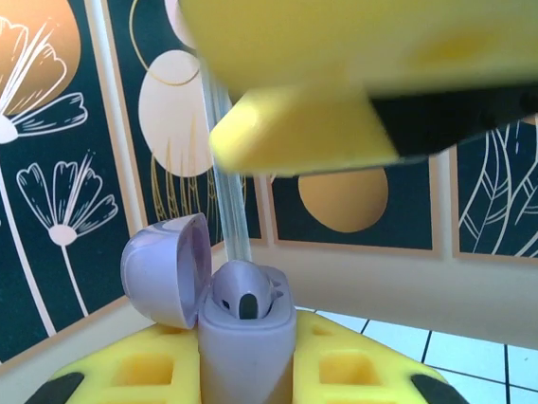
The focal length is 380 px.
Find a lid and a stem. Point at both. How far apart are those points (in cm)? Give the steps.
Lid: at (166, 259), depth ~ 7.2 cm
Stem: at (38, 300), depth ~ 51.5 cm
Difference in the image plane ~ 29.8 cm
Depth difference = 51.5 - 7.2 = 44.3 cm
Distance = sqrt(difference in the image plane**2 + depth difference**2) = sqrt(29.8**2 + 44.3**2) = 53.4 cm
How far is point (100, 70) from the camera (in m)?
0.598
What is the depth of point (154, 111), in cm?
69.3
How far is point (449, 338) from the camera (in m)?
0.583
